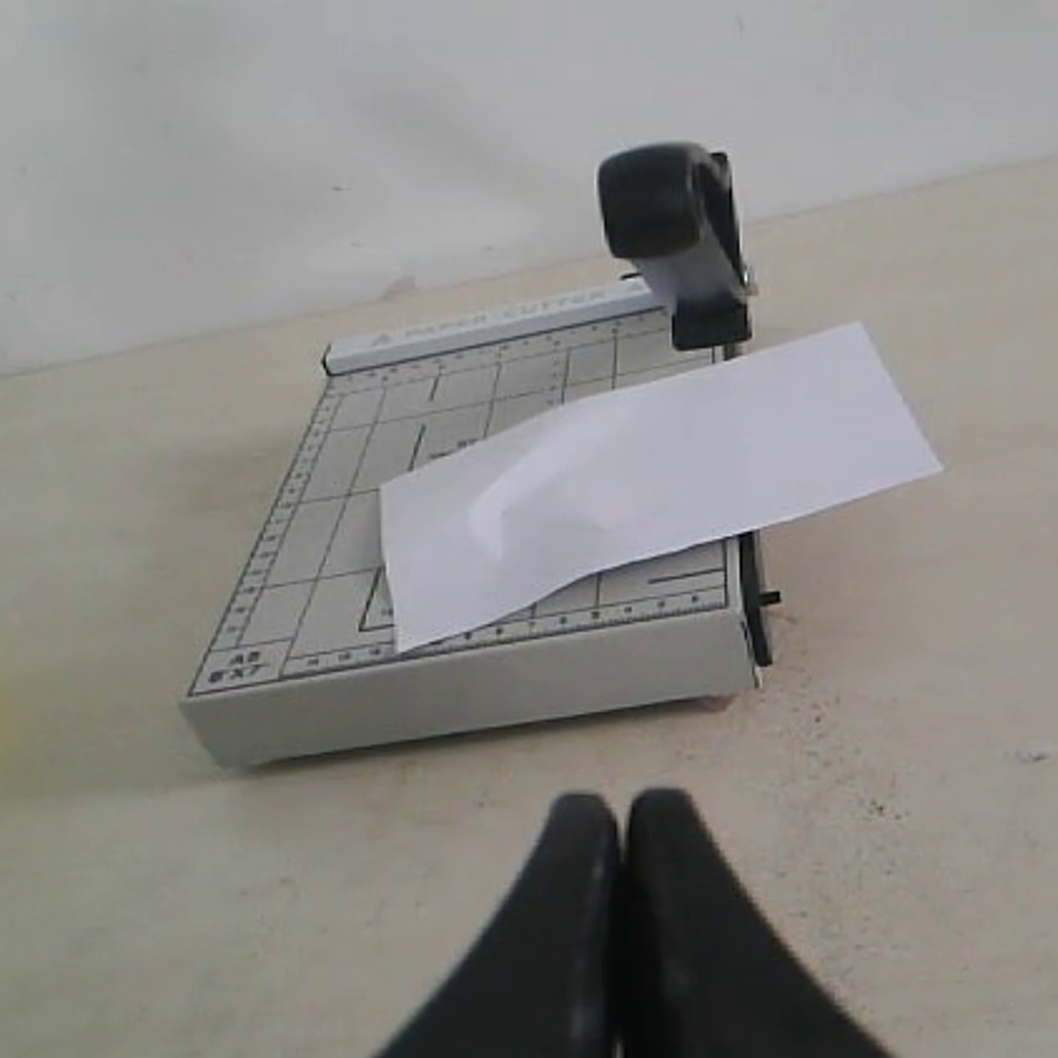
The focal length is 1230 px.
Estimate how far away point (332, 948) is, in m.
0.34
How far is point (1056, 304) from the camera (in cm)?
51.6
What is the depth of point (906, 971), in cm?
29.4
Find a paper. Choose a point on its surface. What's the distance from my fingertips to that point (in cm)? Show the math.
Where the fingertips would meet: at (622, 878), depth ≈ 12.0 cm
Paper: at (785, 432), depth ≈ 39.4 cm
Forward = object depth - fingertip depth = 39.4 - 12.0 = 27.4 cm
Right of the fingertips ≈ 5.1 cm
Down from the fingertips ≈ -7.0 cm
Straight-line distance = √(forward² + right² + down²) = √(27.4² + 5.1² + (-7.0)²) = 28.7 cm
